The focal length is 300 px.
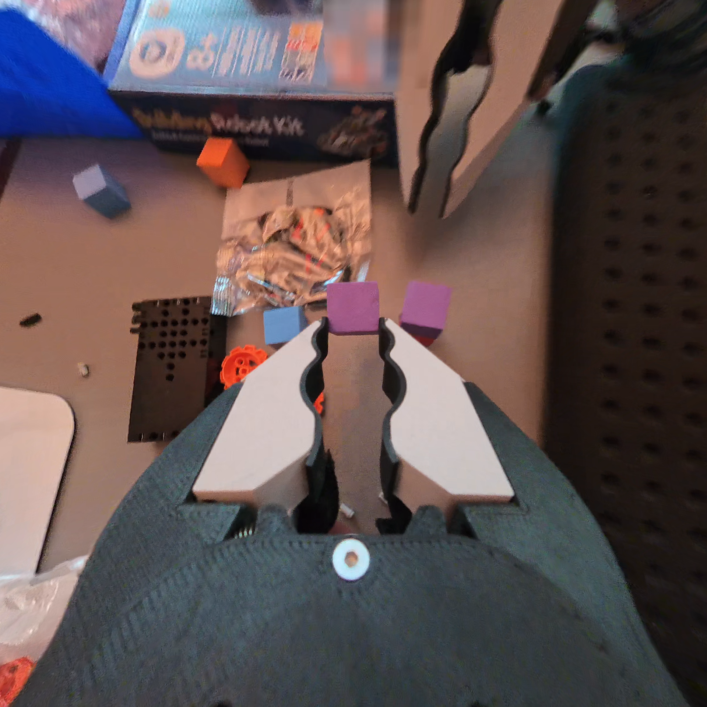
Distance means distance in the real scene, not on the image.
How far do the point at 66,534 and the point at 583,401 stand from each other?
1.238ft

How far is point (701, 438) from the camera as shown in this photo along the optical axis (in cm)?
17.4

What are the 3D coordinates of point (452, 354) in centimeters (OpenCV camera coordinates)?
(7.3, 0.0, 21.8)

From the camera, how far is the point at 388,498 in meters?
0.200

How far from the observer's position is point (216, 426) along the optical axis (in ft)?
0.257

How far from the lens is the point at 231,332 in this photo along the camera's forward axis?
0.240 meters

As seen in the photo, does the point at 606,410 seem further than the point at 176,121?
No

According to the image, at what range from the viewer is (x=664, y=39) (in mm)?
208

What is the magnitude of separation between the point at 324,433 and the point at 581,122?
0.296 m

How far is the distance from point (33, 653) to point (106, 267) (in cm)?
27.0

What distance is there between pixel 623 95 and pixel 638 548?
30.4cm

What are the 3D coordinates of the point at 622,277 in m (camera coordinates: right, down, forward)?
(0.176, -0.050, 0.193)

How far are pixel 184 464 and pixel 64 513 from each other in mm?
260

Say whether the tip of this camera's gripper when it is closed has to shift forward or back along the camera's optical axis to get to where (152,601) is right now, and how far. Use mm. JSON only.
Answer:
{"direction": "back", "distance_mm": 107}

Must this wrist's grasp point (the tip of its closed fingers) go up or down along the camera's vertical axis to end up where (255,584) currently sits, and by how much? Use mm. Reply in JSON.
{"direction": "down", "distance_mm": 52}

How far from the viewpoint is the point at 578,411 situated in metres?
0.184

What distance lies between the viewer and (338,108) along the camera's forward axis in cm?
20.4

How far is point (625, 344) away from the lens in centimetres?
18.6

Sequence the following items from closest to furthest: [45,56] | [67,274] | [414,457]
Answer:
[414,457] → [45,56] → [67,274]

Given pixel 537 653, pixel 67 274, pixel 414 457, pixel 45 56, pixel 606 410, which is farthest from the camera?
pixel 67 274

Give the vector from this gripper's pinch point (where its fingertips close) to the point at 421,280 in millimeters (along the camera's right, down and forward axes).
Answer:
(53, -42, 79)

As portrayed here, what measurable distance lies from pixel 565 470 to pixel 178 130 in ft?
1.257

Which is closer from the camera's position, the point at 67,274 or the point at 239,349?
the point at 239,349

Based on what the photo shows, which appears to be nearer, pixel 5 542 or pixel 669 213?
pixel 669 213

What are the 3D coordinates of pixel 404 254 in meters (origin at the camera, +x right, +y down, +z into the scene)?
(0.040, -0.078, 0.236)

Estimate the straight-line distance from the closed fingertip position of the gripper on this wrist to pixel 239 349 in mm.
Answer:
116

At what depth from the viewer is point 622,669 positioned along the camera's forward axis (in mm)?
40
